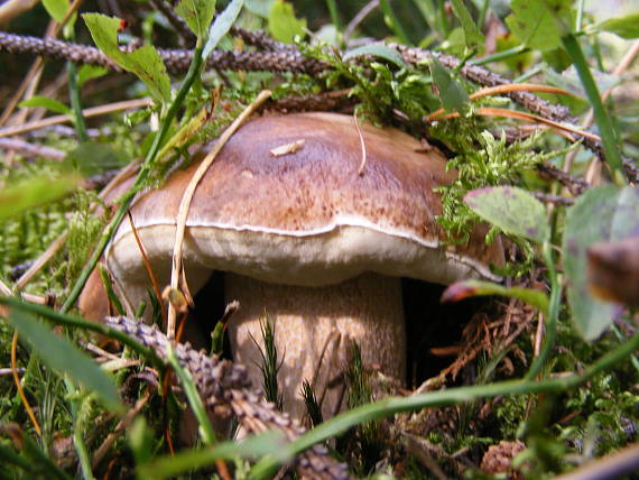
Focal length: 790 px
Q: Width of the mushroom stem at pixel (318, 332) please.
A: ~0.047 meters
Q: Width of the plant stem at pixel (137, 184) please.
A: ~0.002 meters
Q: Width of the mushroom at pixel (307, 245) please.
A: ~0.095 meters
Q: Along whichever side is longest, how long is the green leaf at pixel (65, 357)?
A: ~0.023 meters
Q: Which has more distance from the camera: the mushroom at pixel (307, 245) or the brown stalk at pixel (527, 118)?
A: the brown stalk
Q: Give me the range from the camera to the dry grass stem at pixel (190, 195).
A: ~0.190 meters
